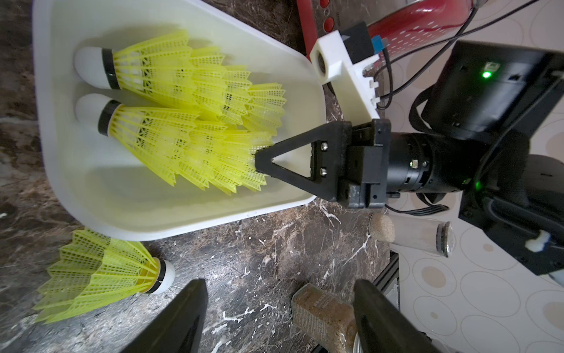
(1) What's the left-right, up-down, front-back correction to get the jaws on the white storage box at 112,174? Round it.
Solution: Left 0.14 meters; up 0.02 meters; forward 0.08 meters
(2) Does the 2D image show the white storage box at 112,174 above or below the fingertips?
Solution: Above
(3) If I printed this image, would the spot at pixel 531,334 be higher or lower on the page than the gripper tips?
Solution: Lower
